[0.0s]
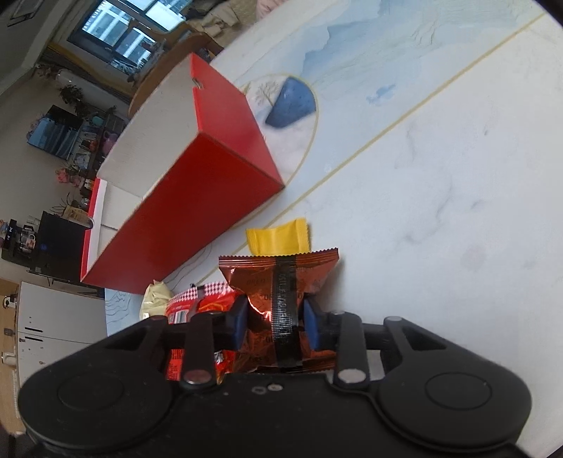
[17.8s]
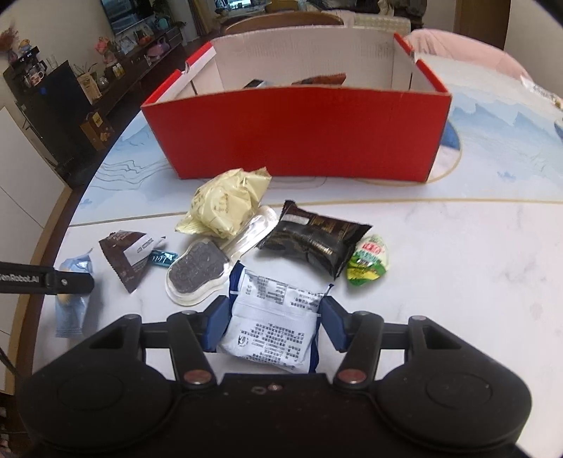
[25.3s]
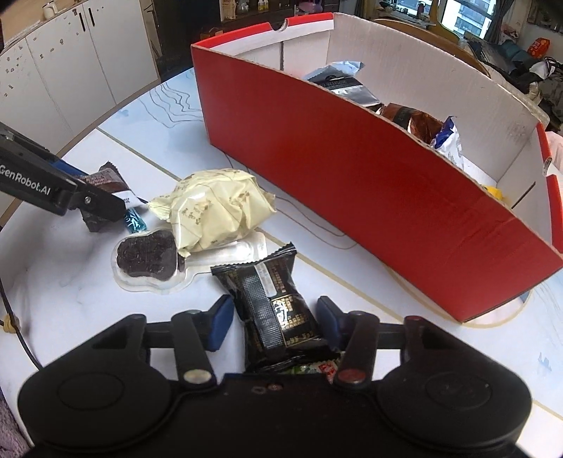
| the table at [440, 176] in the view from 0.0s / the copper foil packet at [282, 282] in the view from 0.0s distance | 138 millimeters |
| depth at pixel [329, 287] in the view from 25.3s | 174 millimeters |
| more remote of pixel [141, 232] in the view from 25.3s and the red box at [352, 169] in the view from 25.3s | Pixel [141, 232] in the view from 25.3s |
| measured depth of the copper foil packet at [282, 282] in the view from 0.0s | 132 millimeters |
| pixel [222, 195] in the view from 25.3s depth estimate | 154 millimeters |
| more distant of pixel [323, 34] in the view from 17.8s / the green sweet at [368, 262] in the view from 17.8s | Pixel [323, 34] in the view from 17.8s |
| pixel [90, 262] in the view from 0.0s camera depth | 314 millimeters |
